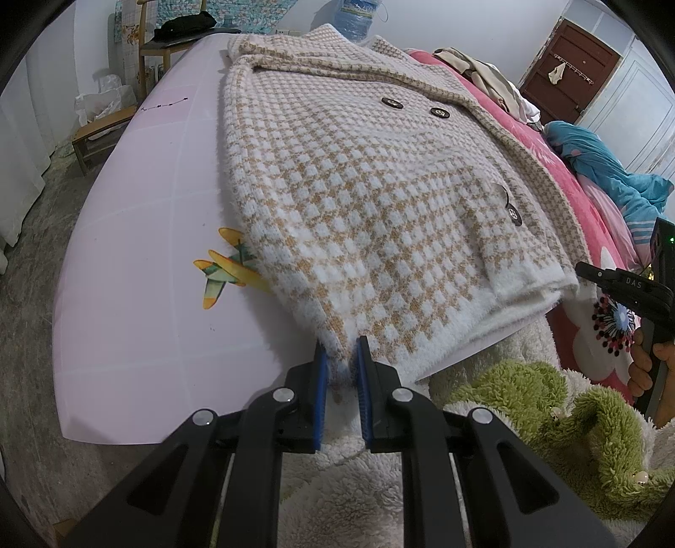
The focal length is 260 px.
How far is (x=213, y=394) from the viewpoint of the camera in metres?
0.107

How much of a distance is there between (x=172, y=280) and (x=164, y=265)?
0.011m

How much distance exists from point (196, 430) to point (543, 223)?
0.359 meters

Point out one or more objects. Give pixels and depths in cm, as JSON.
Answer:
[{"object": "houndstooth knit cardigan", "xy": [380, 202], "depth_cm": 15.3}, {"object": "pink worktop", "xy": [139, 261], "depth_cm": 12.0}]

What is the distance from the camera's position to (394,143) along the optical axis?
0.618 ft

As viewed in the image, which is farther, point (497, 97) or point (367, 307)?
point (497, 97)

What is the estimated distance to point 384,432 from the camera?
0.065 meters

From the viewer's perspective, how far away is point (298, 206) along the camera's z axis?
0.146m

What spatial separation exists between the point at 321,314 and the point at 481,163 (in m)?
0.251

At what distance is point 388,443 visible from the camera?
0.208 ft

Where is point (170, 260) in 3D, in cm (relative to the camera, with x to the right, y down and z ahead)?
(-9.5, -1.3, 12.6)

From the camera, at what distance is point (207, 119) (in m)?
0.182

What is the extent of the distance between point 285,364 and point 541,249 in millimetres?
246

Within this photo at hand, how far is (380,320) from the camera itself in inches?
5.27

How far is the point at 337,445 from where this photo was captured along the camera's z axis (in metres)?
0.111

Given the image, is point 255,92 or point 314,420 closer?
point 314,420

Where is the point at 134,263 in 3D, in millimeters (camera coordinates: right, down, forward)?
(-119, -12, 118)

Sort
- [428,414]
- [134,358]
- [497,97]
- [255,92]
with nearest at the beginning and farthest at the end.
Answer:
[428,414]
[134,358]
[255,92]
[497,97]
